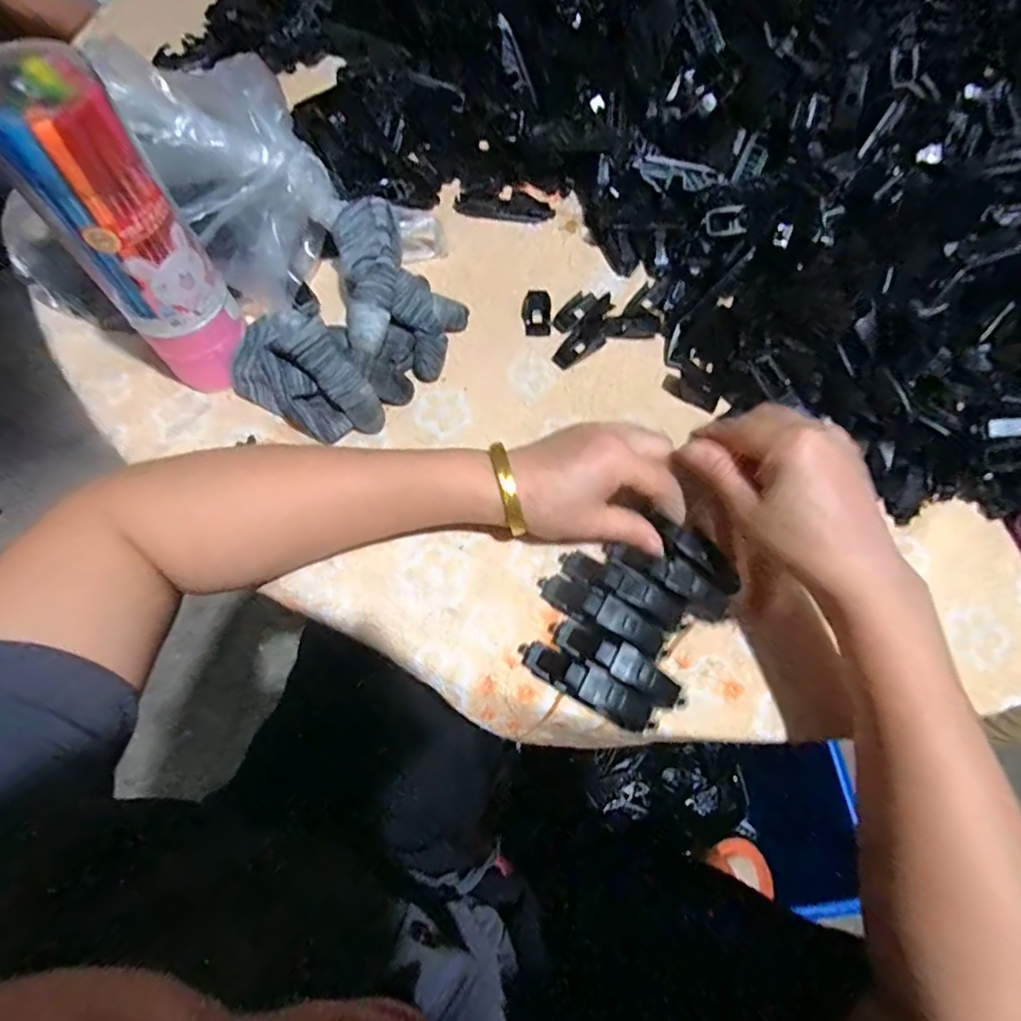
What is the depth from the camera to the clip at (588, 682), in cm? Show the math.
Edges: (524, 649), (649, 723)
Physical span across the view ≈ 8.1 cm
Span in the image = sqrt((649 - 524)^2 + (723 - 649)^2) = 145 px
Focal length ≈ 540 px
Depth = focal length * physical span / span in the image = 540 * 8.1 / 145 = 30.2 cm
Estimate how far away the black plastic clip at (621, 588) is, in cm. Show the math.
Edges: (569, 556), (682, 619)
Physical span across the view ≈ 7.7 cm
Span in the image = sqrt((682 - 569)^2 + (619 - 556)^2) = 129 px
Depth = focal length * physical span / span in the image = 540 * 7.7 / 129 = 32.2 cm
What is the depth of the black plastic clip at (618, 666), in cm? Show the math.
Edges: (557, 627), (679, 698)
Physical span across the view ≈ 8.0 cm
Span in the image = sqrt((679 - 557)^2 + (698 - 627)^2) = 141 px
Depth = focal length * physical span / span in the image = 540 * 8.0 / 141 = 30.6 cm
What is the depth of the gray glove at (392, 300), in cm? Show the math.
Edges: (331, 228), (440, 376)
Physical span across the view ≈ 12.9 cm
Span in the image = sqrt((440 - 331)^2 + (376 - 228)^2) = 184 px
Depth = focal length * physical span / span in the image = 540 * 12.9 / 184 = 37.9 cm
